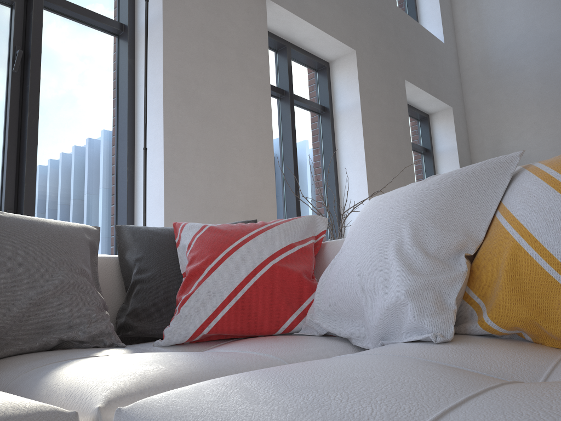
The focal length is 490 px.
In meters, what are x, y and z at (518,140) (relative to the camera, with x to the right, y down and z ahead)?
(3.14, -0.93, 6.42)

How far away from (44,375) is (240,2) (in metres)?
3.47

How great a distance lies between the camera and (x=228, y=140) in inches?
135

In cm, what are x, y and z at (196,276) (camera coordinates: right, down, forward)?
(-24, 19, 139)

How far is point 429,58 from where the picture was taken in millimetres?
6311

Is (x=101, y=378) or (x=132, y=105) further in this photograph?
(x=132, y=105)

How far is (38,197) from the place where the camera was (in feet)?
9.42

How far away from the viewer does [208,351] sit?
1.13 m

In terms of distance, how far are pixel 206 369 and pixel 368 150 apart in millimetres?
4182

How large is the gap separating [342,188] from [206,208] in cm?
204

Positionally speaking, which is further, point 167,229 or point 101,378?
point 167,229

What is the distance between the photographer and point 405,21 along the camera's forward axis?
5964 mm

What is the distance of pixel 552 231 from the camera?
85cm

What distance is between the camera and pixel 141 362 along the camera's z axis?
33.9 inches

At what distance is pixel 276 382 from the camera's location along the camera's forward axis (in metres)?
0.59

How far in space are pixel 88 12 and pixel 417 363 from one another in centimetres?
332

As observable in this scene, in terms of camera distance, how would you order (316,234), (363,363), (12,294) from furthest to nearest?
1. (316,234)
2. (12,294)
3. (363,363)

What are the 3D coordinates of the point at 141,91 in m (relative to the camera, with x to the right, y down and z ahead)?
(-0.94, -0.80, 3.27)

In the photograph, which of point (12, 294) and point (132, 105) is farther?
point (132, 105)

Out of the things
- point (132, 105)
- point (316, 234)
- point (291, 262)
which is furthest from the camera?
point (132, 105)

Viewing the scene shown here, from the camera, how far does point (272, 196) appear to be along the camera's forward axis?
3.67 meters

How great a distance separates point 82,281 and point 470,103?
669 cm

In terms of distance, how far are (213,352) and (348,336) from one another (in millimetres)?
327
